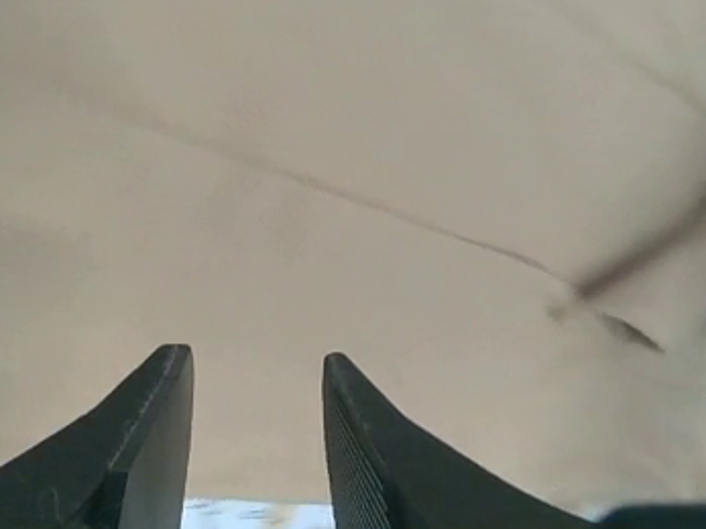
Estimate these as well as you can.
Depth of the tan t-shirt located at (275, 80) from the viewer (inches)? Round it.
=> The distance between the lens and the tan t-shirt located at (275, 80) is 10 in.
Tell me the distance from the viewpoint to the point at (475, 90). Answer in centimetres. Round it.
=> The camera is separated from the point at (475, 90) by 31 cm.
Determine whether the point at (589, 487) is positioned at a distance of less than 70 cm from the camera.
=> yes
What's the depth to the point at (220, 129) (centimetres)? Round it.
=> The depth of the point at (220, 129) is 24 cm.
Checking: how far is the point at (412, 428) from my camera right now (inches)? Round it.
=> The range from the camera to the point at (412, 428) is 4 in.
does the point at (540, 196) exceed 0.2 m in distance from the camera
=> yes
